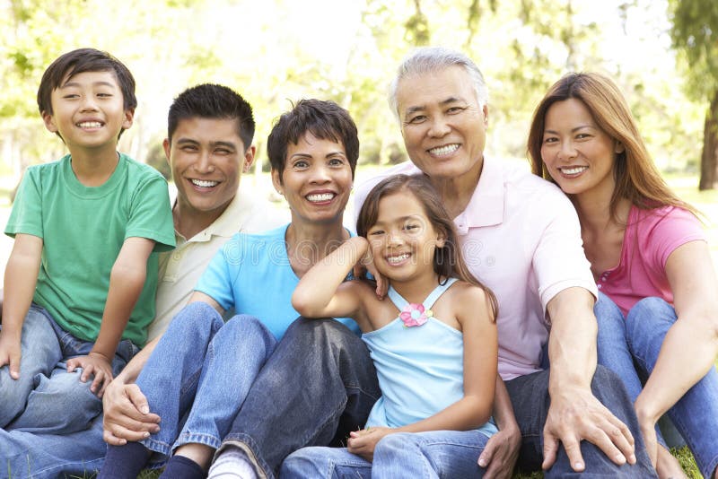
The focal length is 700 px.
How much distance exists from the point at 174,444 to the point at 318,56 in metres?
18.9

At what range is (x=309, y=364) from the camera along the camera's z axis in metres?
2.40

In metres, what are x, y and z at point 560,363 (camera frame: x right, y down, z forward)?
(0.66, 0.41, 2.30)

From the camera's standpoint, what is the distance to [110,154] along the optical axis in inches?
128

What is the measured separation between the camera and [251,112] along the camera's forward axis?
358cm

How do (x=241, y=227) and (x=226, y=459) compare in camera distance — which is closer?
(x=226, y=459)

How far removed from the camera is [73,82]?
314cm

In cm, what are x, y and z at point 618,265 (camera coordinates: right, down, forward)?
(108, 11, 291)

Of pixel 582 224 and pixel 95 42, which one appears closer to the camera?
pixel 582 224

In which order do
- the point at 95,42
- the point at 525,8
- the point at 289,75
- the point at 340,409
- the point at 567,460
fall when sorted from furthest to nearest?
the point at 289,75 > the point at 95,42 > the point at 525,8 > the point at 340,409 > the point at 567,460

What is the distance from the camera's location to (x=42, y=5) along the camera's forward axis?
1384 cm

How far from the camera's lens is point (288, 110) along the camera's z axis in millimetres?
3068

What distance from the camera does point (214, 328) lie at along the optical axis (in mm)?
2615

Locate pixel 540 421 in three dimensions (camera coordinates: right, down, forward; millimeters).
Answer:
(616, 616, 2377)

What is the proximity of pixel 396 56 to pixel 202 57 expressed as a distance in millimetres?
5392

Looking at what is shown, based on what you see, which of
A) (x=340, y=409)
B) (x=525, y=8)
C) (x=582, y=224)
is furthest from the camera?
(x=525, y=8)

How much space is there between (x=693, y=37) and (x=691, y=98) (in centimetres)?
634

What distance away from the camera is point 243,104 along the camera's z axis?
349cm

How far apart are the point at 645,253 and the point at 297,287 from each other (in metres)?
1.41

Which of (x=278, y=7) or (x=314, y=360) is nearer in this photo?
(x=314, y=360)

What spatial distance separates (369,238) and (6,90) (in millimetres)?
14162

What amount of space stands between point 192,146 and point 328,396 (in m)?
1.52

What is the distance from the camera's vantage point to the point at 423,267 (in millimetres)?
2672
